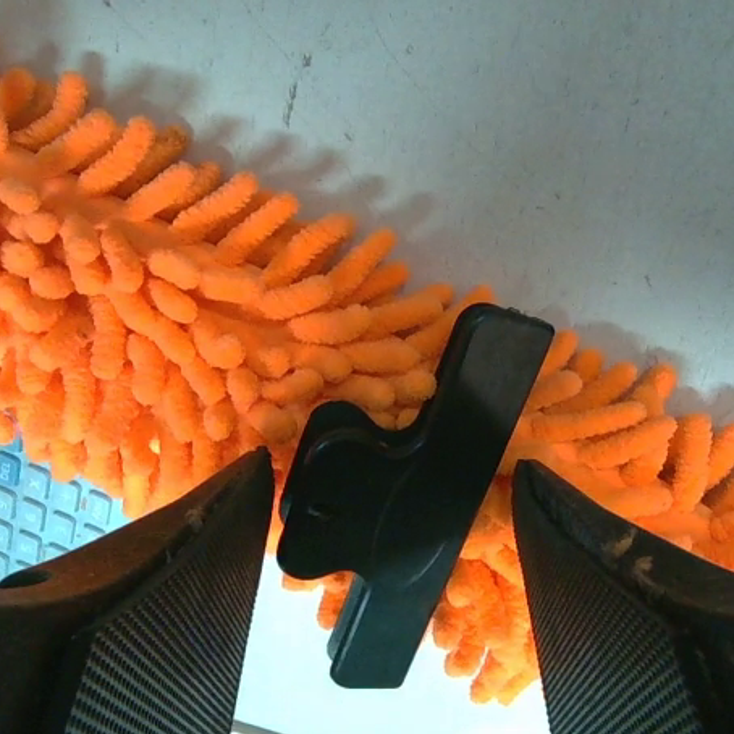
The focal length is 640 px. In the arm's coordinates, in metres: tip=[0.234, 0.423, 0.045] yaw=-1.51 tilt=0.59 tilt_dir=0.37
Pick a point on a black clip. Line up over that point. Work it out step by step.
Black clip: pixel (380, 505)
Where the gripper would land: (392, 469)
Error right in the picture ≈ 0.000 m
Error up in the picture ≈ -0.003 m
Picture right, in the arm's axes = (cos(yaw), sin(yaw)) = (cos(-1.51), sin(-1.51)) = (0.061, -0.998)
Picture up, in the arm's axes = (-sin(yaw), cos(yaw)) = (0.998, 0.061)
Move = error right * picture right + error up * picture up = 0.000 * (0.061, -0.998) + (-0.003) * (0.998, 0.061) = (-0.003, 0.000) m
Target = tip + move = (0.234, 0.423) + (-0.003, 0.000) = (0.231, 0.423) m
Distance to move = sqrt((-0.003)^2 + 0.000^2) = 0.003 m
Lined up before moving (within 0.02 m)? 0.003 < 0.02, so yes
